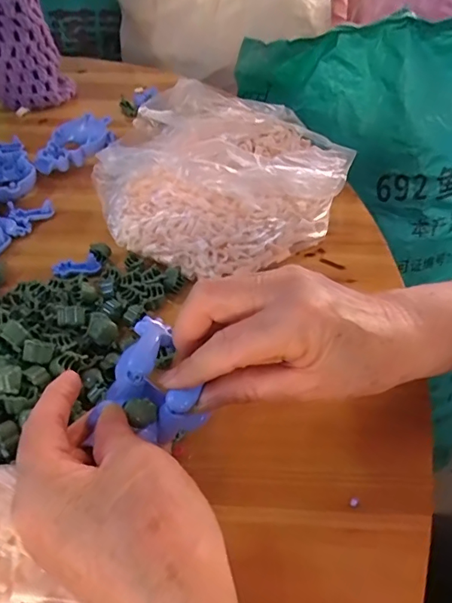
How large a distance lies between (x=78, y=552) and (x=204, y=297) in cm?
11.6

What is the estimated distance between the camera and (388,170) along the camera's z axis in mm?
586

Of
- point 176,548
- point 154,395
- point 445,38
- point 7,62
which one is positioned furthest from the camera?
point 7,62

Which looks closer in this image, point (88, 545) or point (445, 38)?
point (88, 545)

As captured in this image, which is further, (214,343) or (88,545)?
(214,343)

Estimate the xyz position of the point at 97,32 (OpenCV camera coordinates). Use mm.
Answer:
(-309, -648, 1144)

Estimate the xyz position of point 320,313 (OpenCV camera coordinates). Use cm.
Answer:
(4.2, 0.5, 20.9)

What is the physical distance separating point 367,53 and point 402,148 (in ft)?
0.374

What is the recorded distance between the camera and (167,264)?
0.388 m

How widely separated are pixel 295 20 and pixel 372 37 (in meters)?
0.408

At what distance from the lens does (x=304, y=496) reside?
26.3 centimetres

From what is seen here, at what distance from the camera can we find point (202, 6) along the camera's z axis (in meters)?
0.851

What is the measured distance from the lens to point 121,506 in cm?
16.0

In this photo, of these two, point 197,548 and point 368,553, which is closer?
point 197,548

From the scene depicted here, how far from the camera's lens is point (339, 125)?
1.923ft

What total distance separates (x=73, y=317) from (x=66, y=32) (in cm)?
110.0

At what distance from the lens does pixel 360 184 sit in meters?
0.606

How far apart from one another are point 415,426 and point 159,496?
184 mm

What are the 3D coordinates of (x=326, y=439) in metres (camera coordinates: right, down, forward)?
(0.060, 0.082, 0.283)

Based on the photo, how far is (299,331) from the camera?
8.23 inches

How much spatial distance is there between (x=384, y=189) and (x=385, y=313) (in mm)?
407

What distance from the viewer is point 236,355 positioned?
0.705 ft

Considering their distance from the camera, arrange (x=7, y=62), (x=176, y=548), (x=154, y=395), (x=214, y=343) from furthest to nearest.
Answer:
1. (x=7, y=62)
2. (x=154, y=395)
3. (x=214, y=343)
4. (x=176, y=548)
